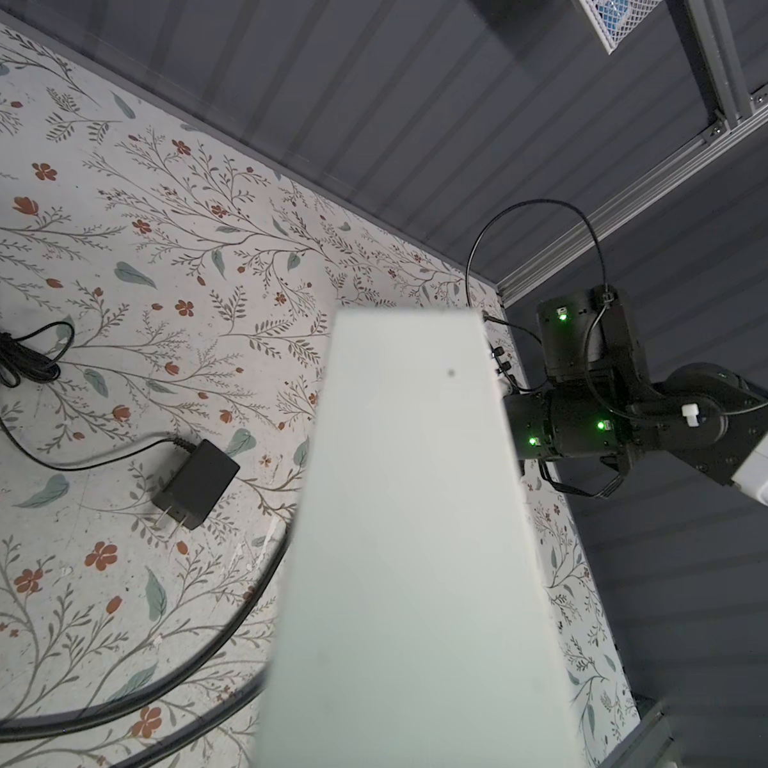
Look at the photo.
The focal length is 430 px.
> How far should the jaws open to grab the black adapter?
35 millimetres
